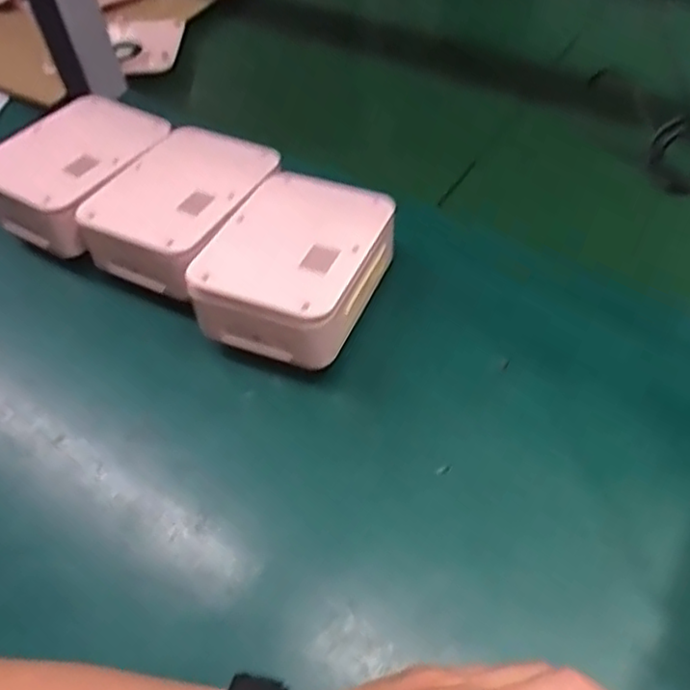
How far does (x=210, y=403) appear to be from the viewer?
16.93 inches

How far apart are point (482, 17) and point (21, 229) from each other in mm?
592

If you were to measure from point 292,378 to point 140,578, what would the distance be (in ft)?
0.49

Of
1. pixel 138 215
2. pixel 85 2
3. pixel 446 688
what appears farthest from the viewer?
pixel 85 2

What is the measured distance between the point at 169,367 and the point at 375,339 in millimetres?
135

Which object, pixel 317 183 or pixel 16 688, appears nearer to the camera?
pixel 16 688

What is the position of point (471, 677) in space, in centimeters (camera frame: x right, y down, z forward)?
(5.3, 13.8, 28.6)

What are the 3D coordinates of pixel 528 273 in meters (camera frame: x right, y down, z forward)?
(0.142, -0.056, 0.534)

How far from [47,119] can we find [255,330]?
26.6 cm

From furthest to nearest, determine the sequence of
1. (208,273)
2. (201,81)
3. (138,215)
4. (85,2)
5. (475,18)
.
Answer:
(475,18), (201,81), (85,2), (138,215), (208,273)

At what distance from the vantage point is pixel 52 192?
478 millimetres

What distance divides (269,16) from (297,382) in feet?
1.72

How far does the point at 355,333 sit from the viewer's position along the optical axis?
18.18 inches

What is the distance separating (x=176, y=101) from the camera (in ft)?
2.16

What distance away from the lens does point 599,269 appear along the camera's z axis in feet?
1.84

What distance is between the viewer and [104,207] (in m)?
0.48

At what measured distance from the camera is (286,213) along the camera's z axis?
17.91 inches

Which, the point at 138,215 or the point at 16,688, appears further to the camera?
the point at 138,215

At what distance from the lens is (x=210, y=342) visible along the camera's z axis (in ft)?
1.49

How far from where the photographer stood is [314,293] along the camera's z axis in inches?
16.03

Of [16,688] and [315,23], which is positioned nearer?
[16,688]

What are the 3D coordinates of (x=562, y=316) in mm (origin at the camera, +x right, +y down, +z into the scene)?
(161, -21, 512)

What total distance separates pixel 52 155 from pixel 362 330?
0.27m
